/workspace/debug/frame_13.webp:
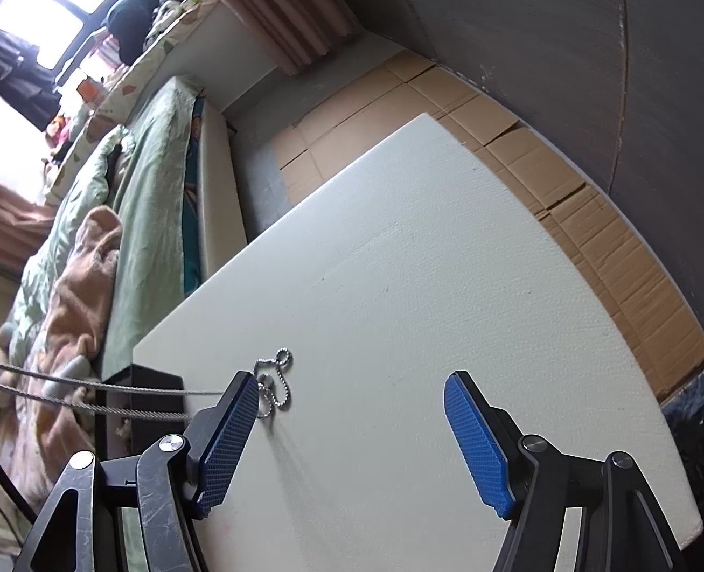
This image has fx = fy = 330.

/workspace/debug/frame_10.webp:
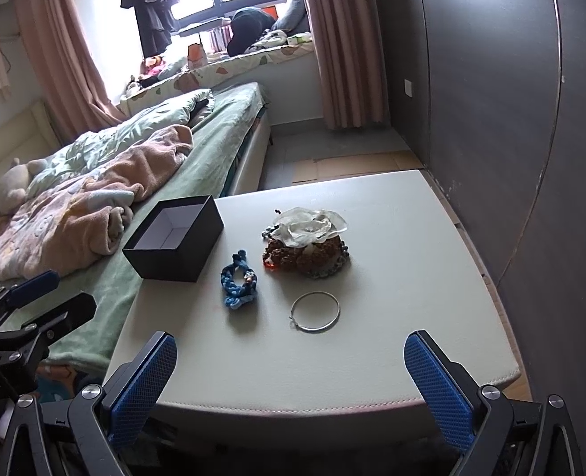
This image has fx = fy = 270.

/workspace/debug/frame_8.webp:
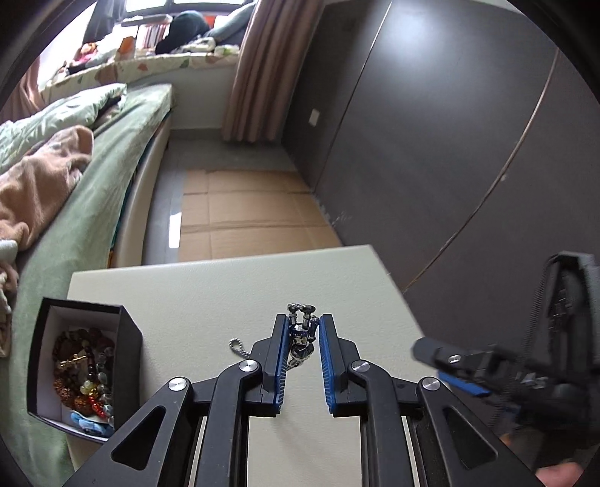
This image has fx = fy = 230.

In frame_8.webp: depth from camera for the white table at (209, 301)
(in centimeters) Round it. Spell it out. Twenty-three centimetres
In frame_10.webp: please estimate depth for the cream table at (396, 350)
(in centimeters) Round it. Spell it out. Twenty-two centimetres
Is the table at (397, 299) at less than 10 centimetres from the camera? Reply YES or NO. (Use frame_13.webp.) NO
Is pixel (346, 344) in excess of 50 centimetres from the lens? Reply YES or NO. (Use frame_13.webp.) NO
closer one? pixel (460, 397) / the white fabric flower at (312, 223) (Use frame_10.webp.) Pixel (460, 397)
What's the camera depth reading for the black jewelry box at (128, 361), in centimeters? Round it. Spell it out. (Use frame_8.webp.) Fourteen centimetres
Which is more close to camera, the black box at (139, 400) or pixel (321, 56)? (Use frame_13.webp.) The black box at (139, 400)
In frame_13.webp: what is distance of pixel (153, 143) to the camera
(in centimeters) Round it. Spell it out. Seventy-five centimetres
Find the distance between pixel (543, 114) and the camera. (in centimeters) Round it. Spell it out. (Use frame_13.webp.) Sixty centimetres
